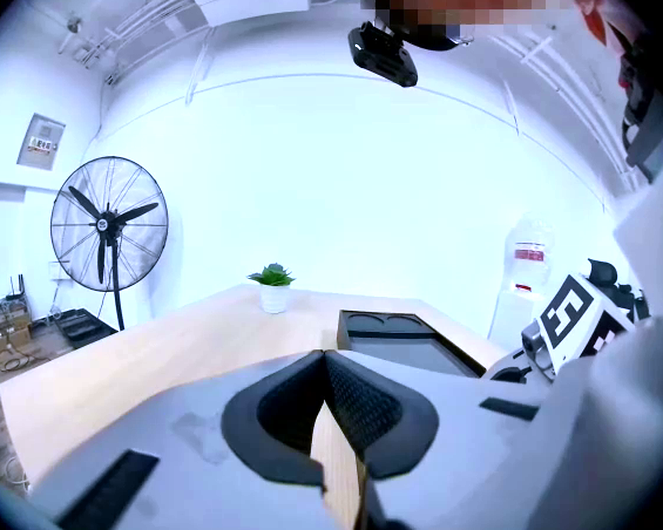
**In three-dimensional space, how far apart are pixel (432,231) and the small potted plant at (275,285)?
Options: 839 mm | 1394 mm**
839 mm

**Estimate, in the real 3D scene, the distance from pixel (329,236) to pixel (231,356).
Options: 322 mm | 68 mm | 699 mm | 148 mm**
699 mm

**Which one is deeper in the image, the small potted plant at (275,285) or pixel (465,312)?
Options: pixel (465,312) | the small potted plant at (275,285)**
pixel (465,312)

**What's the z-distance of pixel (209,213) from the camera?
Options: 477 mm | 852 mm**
852 mm

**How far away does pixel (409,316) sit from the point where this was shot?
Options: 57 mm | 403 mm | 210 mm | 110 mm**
403 mm

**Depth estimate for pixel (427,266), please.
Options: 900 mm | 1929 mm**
900 mm

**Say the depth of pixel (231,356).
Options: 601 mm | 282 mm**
282 mm

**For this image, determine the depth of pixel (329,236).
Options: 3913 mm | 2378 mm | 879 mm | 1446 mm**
879 mm

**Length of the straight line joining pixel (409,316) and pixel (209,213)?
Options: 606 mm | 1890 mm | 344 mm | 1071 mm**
1071 mm

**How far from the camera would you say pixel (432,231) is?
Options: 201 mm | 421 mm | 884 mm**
884 mm

